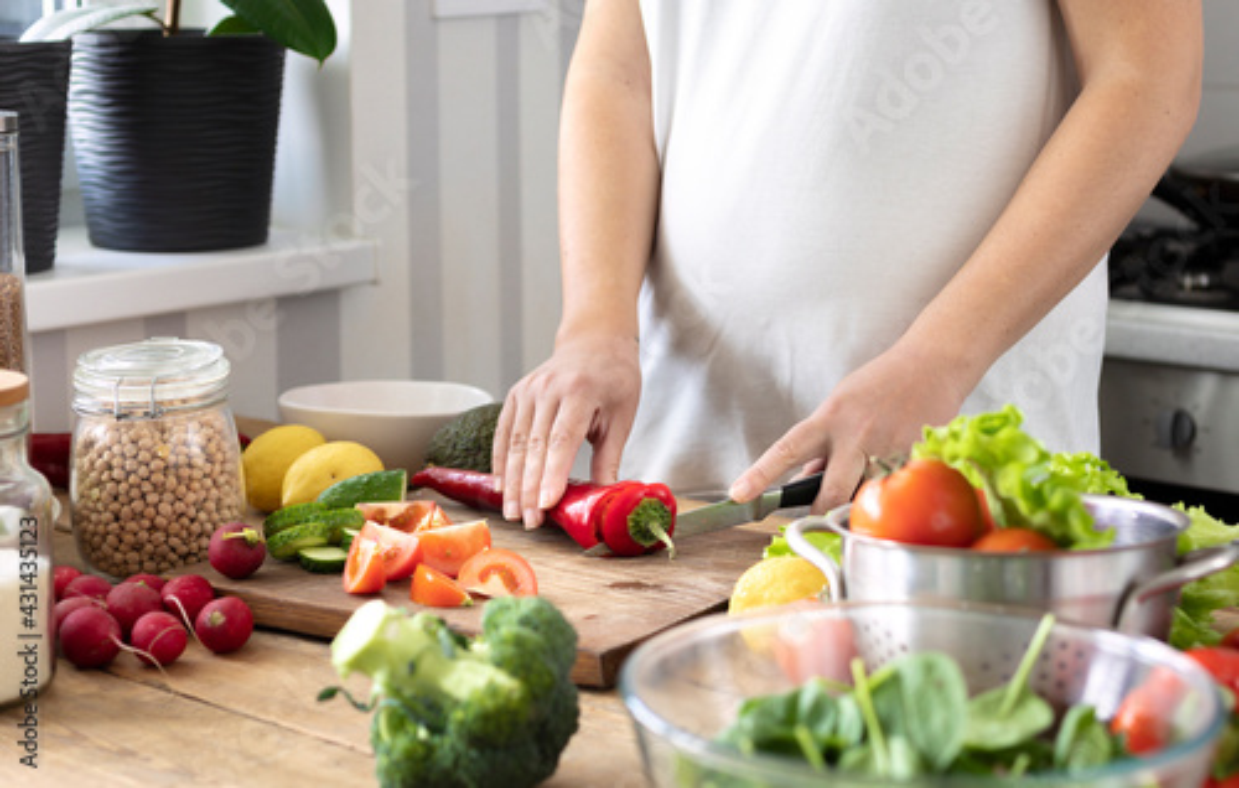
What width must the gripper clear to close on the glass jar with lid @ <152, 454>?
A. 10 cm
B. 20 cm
A. 10 cm
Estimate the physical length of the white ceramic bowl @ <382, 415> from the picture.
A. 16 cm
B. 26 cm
A. 16 cm
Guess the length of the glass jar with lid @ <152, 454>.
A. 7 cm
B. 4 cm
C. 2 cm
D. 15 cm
D. 15 cm
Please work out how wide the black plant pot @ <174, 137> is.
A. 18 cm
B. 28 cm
A. 18 cm
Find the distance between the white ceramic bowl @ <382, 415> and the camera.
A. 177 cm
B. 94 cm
A. 177 cm
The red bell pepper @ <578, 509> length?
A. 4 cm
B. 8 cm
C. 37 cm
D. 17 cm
D. 17 cm
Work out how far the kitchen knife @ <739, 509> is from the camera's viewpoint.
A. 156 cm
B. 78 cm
A. 156 cm
